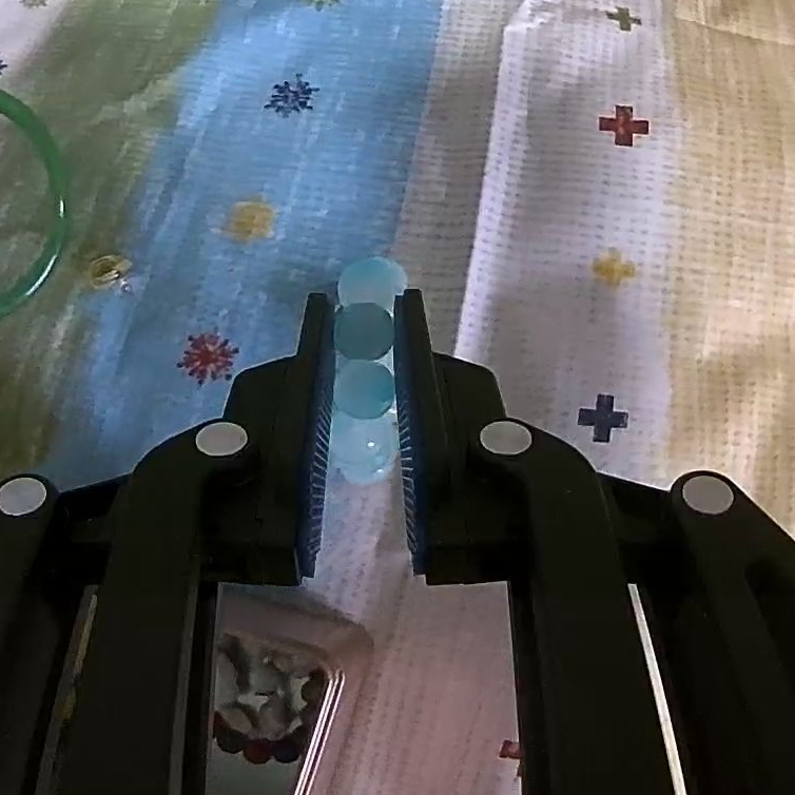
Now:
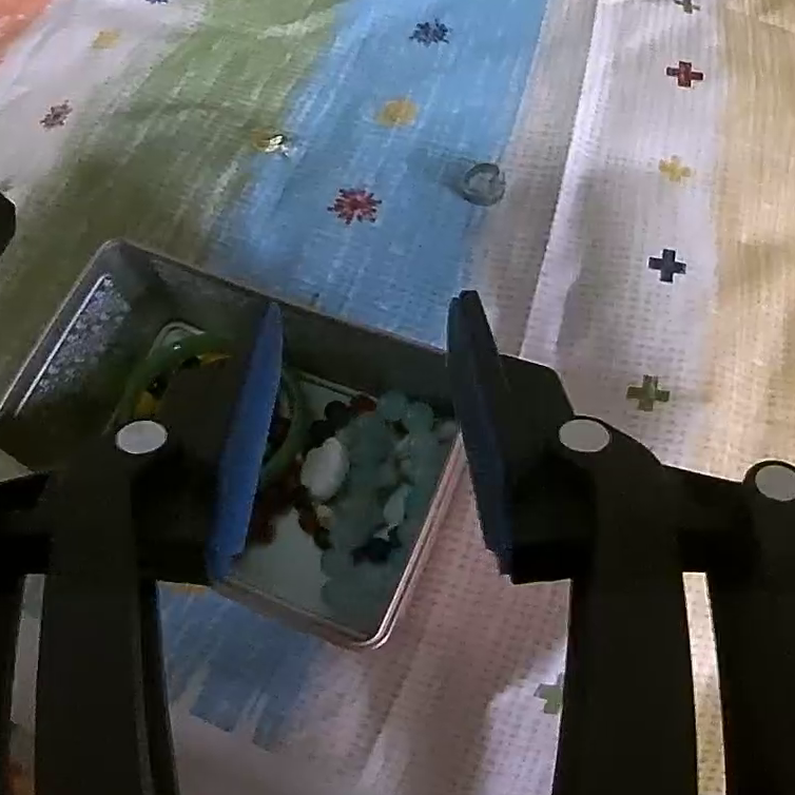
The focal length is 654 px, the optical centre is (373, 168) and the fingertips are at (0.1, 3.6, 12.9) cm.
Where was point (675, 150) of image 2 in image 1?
[613, 239]
